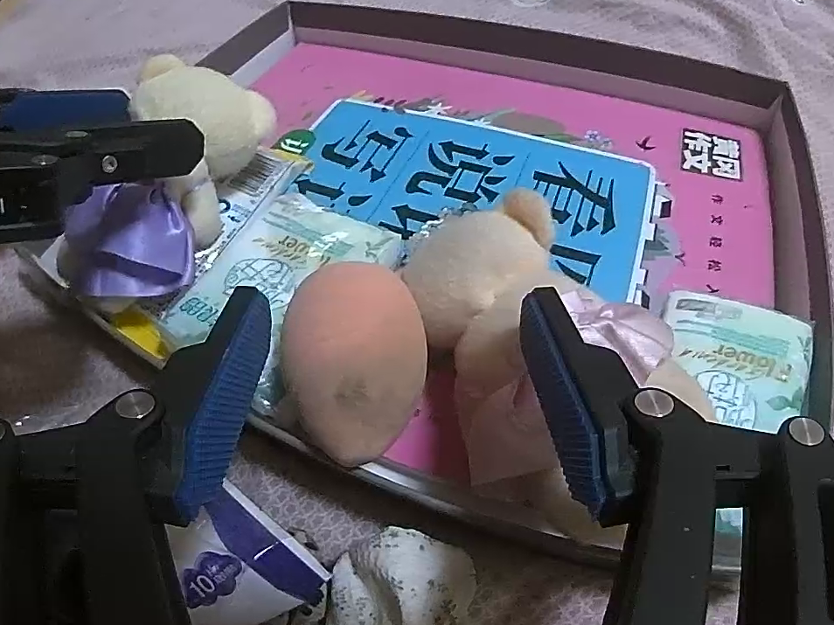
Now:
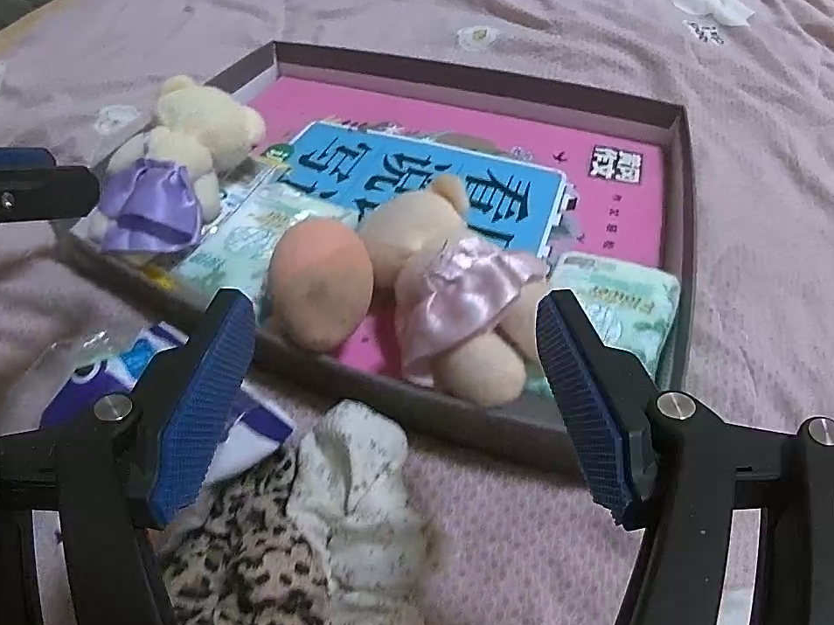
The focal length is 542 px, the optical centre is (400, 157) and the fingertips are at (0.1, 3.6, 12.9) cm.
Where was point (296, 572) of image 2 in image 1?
out of view
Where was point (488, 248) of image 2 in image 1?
[588, 306]
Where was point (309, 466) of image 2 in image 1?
[345, 604]
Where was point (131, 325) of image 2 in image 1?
[114, 384]
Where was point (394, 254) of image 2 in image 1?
[456, 310]
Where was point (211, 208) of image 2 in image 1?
[207, 227]
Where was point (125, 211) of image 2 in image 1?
[95, 247]
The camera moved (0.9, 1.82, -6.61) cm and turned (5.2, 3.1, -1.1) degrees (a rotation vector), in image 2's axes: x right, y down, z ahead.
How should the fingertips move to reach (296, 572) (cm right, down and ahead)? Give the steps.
Same point in image 1: out of view, so can't triangulate
Estimated depth ≈ 11.3 cm
Right of the camera ≈ -2.8 cm
Down from the camera ≈ 11.2 cm
From the fingertips = (right, down, depth) − fingertips = (-2.8, 11.2, 11.3) − (0.1, 3.6, 12.9) = (-2.9, 7.6, -1.6) cm
Would the fingertips close on that exact spot? no
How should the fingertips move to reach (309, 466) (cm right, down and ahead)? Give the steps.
Same point in image 1: (345, 604)
Lens distortion: too large to triangulate
Estimated depth ≈ 15.2 cm
Right of the camera ≈ -2.9 cm
Down from the camera ≈ 9.9 cm
From the fingertips = (right, down, depth) − fingertips = (-2.9, 9.9, 15.2) − (0.1, 3.6, 12.9) = (-3.0, 6.3, 2.3) cm
Would the fingertips close on that exact spot? no
